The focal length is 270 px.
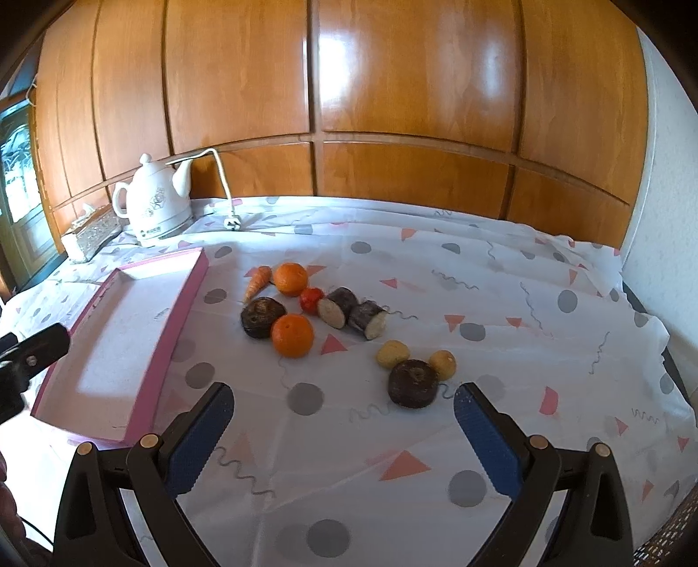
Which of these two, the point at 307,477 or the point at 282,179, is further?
the point at 282,179

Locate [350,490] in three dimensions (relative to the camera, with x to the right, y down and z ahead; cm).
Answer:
(0.5, 12.5, 15.0)

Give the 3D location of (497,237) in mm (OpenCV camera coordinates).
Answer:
(288, -125, 427)

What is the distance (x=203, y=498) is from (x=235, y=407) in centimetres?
8.4

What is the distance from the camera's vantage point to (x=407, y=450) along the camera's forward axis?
17.2 centimetres

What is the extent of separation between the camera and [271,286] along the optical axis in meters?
0.33

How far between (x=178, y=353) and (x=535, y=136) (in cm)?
65.7

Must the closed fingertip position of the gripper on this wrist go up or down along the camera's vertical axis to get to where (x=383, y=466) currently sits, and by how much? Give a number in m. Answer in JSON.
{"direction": "down", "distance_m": 0.078}

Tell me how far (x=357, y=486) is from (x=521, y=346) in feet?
0.74

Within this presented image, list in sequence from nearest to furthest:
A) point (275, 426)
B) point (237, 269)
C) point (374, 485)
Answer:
1. point (374, 485)
2. point (275, 426)
3. point (237, 269)

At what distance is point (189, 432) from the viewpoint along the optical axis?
0.226 feet

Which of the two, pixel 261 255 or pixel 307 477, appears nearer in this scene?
pixel 307 477

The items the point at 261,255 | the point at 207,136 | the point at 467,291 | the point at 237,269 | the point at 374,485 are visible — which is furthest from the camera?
the point at 207,136

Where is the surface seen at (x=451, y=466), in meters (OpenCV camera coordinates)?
(0.079, 0.118, 0.158)

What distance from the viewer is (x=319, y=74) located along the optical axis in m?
0.36

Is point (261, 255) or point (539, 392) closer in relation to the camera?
point (539, 392)

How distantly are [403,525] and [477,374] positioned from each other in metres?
0.15

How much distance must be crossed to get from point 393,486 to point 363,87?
552mm

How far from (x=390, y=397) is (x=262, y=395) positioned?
0.351 ft

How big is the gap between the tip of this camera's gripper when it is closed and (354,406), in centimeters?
8.9

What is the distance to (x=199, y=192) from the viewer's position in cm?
55.5

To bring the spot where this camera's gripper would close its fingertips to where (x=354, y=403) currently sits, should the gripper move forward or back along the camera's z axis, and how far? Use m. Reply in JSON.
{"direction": "forward", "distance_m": 0.078}

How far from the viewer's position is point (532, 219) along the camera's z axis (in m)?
0.44

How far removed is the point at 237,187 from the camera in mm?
535

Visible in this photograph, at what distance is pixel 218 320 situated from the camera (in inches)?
10.96

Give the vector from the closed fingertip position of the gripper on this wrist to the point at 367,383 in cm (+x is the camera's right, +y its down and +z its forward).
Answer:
(2.1, 3.1, 9.4)

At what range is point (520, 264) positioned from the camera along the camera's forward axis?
0.34 meters
